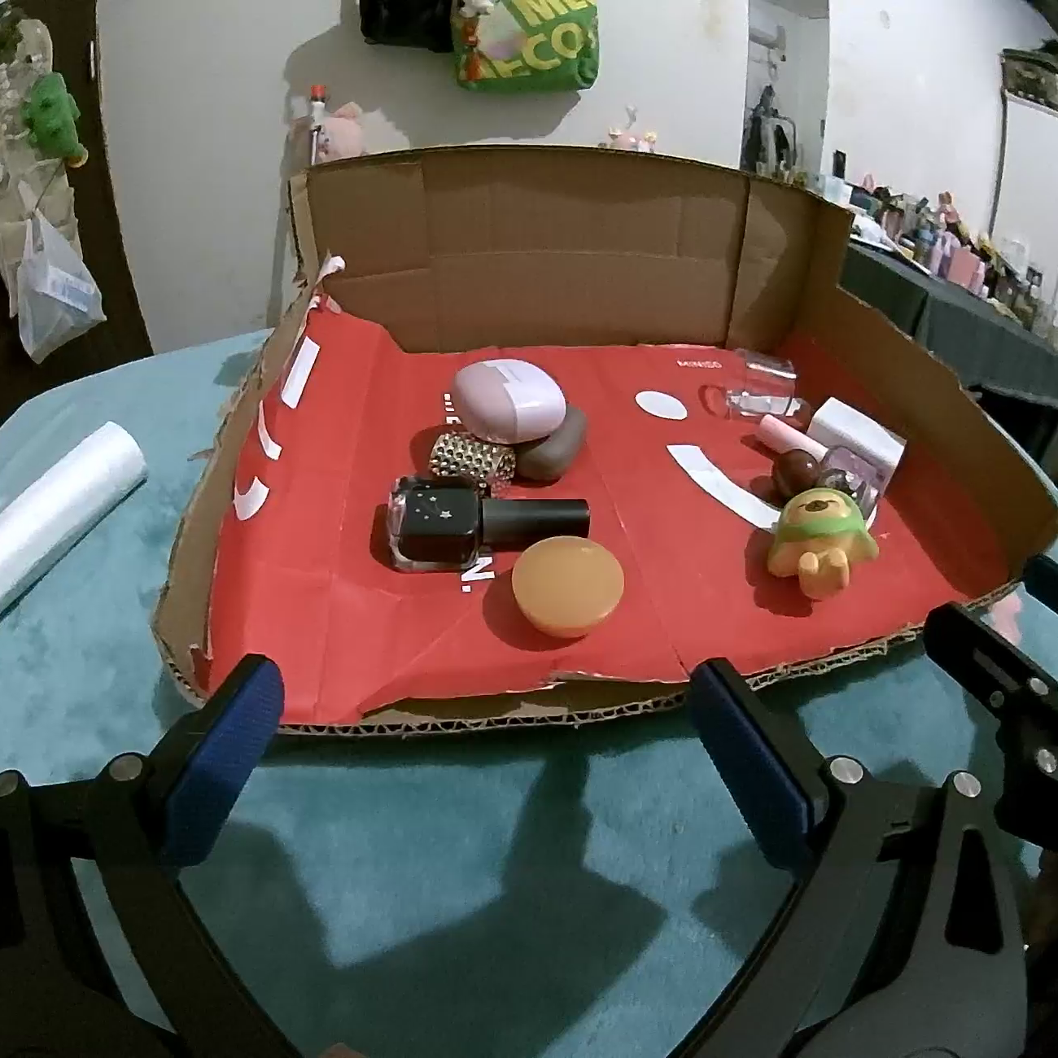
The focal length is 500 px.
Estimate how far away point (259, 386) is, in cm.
17.8
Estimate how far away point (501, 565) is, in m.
0.190
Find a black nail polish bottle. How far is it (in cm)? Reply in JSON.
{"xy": [439, 519], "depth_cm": 18.1}
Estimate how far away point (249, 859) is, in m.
0.112
